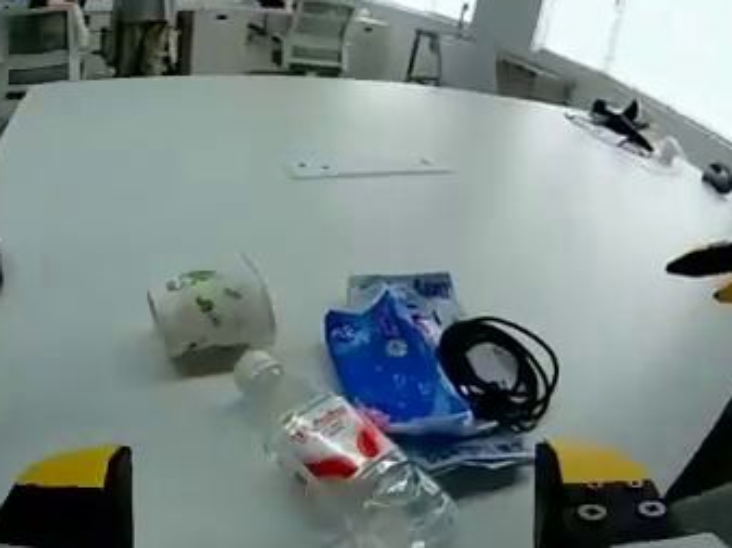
Identify whichever of the pale roll and the large white table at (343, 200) lies farther from the camera.
Answer: large white table
narrower than 10 cm, the pale roll? Answer yes or no.
Answer: Yes
How far does the blue packet lie from the point of view of this shot (cm)? Round it.
Answer: 34
Distance, the large white table to the blue packet at (390, 356) (cm)? Round it.
Answer: 30
how big is the pale roll lengthwise
Use cm. Round it.
Answer: 9
